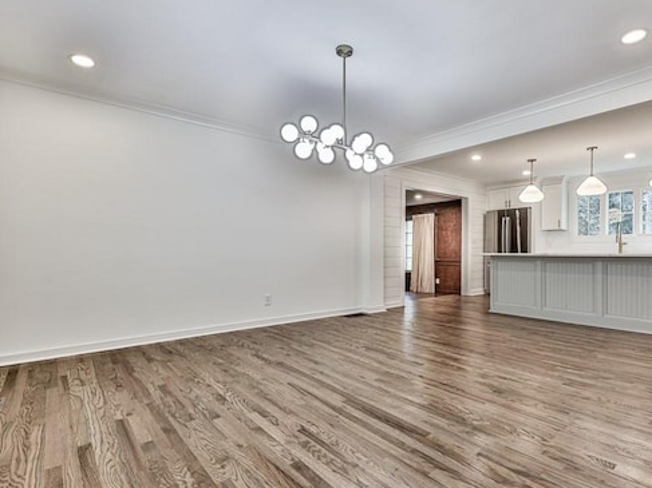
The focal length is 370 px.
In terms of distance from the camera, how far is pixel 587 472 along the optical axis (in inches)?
70.7

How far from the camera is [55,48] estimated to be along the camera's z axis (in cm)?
317

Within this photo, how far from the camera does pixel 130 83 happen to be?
379 cm

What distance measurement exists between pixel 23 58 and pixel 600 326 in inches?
288

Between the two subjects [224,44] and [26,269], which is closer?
[224,44]

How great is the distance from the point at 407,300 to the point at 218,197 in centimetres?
493

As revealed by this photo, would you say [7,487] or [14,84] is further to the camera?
[14,84]

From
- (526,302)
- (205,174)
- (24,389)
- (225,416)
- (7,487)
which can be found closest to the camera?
(7,487)

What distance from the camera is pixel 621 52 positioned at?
10.0 ft

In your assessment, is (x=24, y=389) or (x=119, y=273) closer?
(x=24, y=389)

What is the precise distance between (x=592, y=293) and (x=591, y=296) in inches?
1.7

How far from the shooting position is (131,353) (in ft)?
12.8

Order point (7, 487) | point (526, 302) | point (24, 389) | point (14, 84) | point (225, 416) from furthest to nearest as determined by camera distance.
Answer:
point (526, 302) → point (14, 84) → point (24, 389) → point (225, 416) → point (7, 487)

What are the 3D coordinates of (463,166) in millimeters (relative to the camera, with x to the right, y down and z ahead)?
(2700, -1518, 7147)

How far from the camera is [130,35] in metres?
2.96

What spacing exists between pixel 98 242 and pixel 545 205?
8382 millimetres

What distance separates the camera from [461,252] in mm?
8914

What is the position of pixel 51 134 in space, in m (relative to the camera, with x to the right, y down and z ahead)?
(-2.76, -1.11, 3.80)

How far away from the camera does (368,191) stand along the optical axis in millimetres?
6365

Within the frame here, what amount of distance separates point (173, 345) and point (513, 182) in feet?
26.0

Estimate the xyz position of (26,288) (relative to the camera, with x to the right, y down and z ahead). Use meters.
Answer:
(-2.88, 0.42, 3.65)

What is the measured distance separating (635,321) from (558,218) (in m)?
3.55

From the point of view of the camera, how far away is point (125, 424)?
234cm
